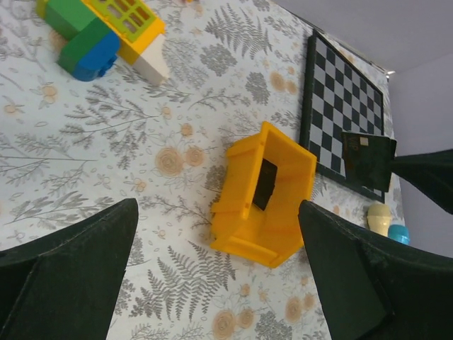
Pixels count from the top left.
[request] How far to go forward till I'm level with the yellow bin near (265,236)?
[reply] 12.2 cm
